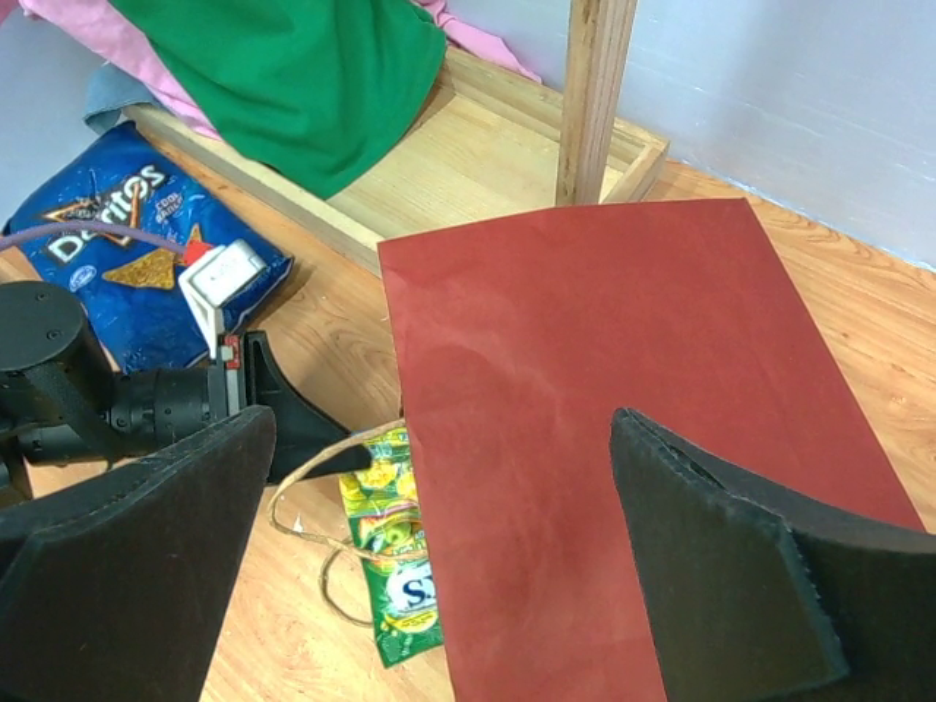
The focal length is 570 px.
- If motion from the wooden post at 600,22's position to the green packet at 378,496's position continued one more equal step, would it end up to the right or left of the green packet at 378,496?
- left
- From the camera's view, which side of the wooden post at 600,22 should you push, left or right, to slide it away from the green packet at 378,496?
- left
